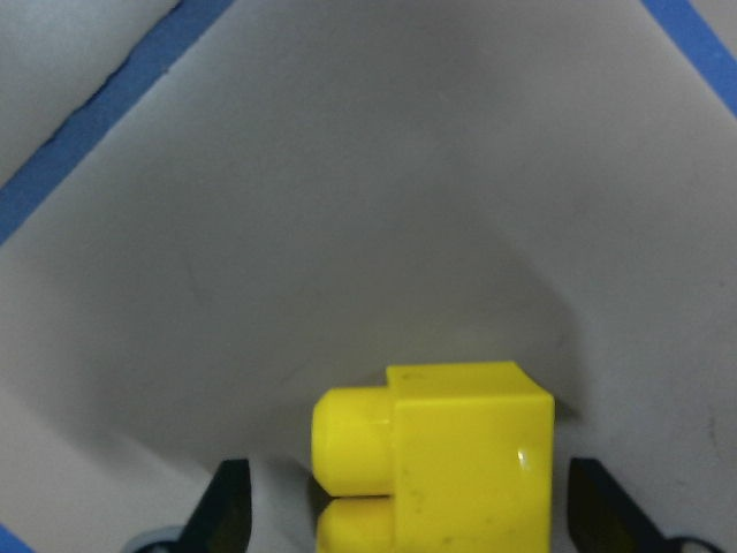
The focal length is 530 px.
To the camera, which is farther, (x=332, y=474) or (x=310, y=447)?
(x=310, y=447)

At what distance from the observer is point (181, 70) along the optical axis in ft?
0.462

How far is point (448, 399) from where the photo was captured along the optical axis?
12.7 centimetres

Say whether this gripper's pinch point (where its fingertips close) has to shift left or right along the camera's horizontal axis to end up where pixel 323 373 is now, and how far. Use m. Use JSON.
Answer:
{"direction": "left", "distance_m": 0.026}

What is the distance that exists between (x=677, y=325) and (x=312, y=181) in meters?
0.115

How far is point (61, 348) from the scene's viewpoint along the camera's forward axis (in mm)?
147

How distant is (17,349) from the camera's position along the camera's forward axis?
0.481ft

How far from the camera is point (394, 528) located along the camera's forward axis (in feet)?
0.445

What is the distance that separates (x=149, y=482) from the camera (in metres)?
0.153

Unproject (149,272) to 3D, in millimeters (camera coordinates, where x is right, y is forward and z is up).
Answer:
(-61, 146, 2)

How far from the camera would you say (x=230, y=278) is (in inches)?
5.83

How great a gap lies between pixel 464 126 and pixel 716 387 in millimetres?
110

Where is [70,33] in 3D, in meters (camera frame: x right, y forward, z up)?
(-0.078, 0.138, 0.063)

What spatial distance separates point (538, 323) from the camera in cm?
15.5

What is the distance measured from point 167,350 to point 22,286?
0.042 m

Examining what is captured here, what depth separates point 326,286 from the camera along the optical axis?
0.493ft

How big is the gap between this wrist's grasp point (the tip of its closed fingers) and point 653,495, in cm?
7.5

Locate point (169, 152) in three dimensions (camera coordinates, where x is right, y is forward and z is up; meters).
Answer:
(-0.054, 0.143, 0.034)

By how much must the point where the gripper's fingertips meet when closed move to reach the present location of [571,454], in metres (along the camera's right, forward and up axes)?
(0.048, 0.001, 0.004)

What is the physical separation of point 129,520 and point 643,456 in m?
0.154

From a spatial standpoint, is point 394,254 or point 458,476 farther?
point 394,254

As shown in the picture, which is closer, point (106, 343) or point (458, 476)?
point (458, 476)

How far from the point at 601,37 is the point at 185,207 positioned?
0.404 feet

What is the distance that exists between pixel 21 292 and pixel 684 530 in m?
0.208
